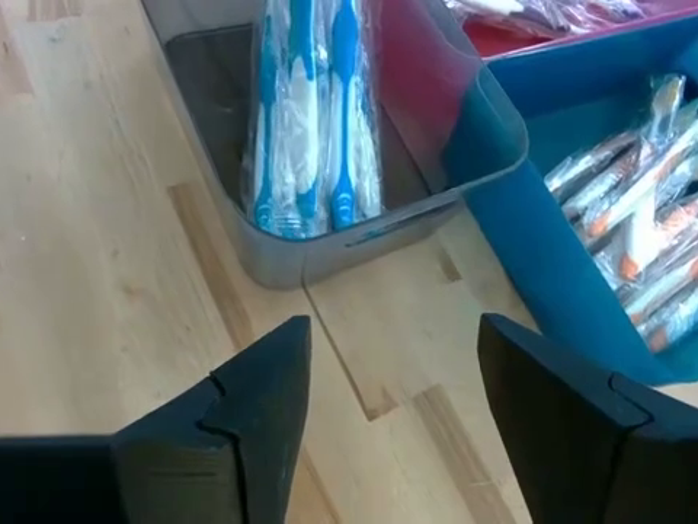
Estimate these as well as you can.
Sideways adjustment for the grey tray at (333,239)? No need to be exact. left 2 centimetres
